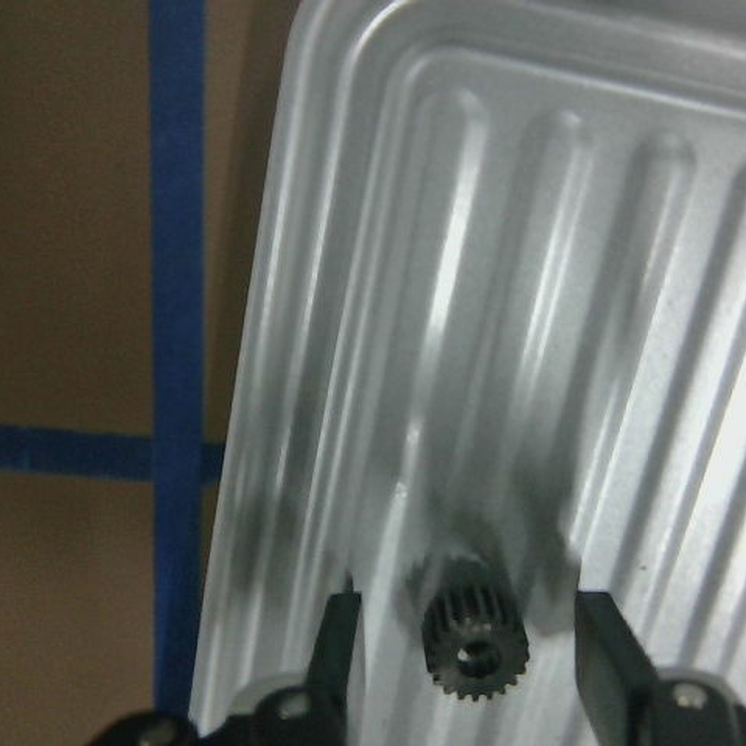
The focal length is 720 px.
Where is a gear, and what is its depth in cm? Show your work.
Pixel: (476, 644)
Endpoints: (447, 588), (499, 692)
Span in the image = √((499 - 447)² + (692 - 588)²) = 116 px
Real span ≈ 2.3 cm
Depth = focal length · real span / span in the image = 720 · 2.3 / 116 = 14.3 cm
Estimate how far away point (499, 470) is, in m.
0.148
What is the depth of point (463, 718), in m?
0.163
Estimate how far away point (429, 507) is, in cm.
15.0
